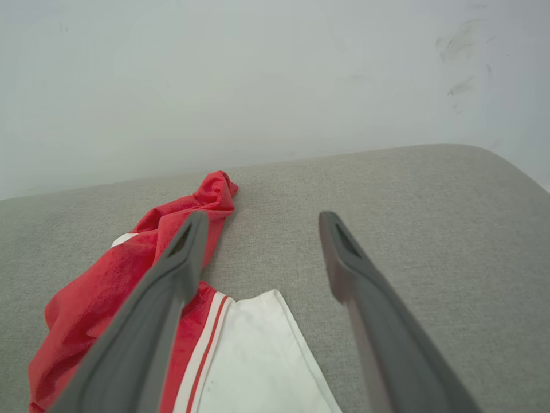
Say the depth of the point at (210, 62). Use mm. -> 536 millimetres
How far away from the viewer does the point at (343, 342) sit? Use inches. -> 8.9 inches
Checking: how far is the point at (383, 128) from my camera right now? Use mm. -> 618 millimetres
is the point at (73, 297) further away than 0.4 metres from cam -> No
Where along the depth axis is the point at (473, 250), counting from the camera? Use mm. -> 283 millimetres
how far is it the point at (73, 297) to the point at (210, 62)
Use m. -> 0.485 metres
